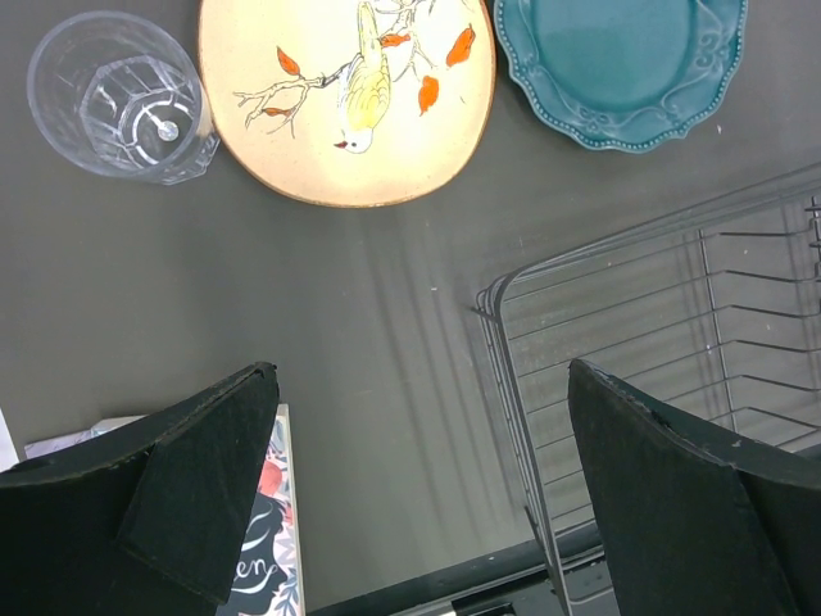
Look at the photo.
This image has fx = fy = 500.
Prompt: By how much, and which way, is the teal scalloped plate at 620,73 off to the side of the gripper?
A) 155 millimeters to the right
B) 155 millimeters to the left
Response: A

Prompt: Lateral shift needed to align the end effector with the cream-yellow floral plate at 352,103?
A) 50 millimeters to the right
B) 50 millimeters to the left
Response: B

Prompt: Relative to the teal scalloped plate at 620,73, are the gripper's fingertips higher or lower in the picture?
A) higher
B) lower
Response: B

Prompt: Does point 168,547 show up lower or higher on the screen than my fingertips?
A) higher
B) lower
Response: B

